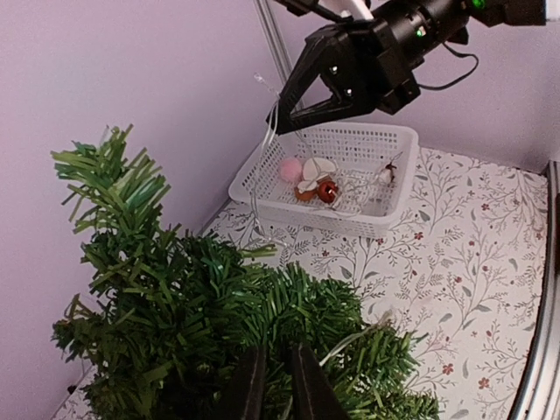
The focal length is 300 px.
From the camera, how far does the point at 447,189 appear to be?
0.562 m

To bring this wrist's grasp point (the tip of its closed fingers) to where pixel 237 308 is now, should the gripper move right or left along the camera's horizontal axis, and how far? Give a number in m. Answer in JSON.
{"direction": "left", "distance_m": 0.020}

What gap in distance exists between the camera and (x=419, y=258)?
0.484 m

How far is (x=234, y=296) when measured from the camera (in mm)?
135

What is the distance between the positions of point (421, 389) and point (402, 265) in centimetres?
21.8

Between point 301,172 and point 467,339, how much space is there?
0.498 meters

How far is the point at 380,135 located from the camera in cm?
60.9

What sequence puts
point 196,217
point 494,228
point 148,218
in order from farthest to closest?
1. point 196,217
2. point 494,228
3. point 148,218

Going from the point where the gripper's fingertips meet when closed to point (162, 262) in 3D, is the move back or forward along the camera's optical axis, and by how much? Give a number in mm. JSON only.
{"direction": "forward", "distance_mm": 23}

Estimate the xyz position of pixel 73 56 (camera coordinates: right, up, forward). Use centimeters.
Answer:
(-35.2, 25.8, 38.5)

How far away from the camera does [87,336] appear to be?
81mm

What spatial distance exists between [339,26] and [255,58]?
1.952 ft

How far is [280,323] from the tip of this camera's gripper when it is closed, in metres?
0.083

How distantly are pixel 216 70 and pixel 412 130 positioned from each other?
45.8 centimetres

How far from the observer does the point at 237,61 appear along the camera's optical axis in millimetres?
681

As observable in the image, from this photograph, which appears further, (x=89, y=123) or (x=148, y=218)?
(x=89, y=123)

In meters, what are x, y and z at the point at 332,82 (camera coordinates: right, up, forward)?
(0.041, 0.093, 0.209)

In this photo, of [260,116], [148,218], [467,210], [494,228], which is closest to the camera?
[148,218]

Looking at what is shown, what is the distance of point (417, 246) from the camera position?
50.1 centimetres

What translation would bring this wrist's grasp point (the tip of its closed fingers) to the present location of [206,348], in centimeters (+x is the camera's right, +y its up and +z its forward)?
(-3.2, -1.1, 2.5)

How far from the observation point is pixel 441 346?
370mm

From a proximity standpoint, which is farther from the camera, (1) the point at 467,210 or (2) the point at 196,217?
(2) the point at 196,217

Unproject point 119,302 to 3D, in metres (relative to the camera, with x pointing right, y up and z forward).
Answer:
(-0.065, -0.039, 0.106)

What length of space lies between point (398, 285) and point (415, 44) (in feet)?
1.277

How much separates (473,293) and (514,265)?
10.1 cm

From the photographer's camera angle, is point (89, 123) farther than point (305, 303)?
Yes

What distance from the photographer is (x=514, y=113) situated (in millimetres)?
506
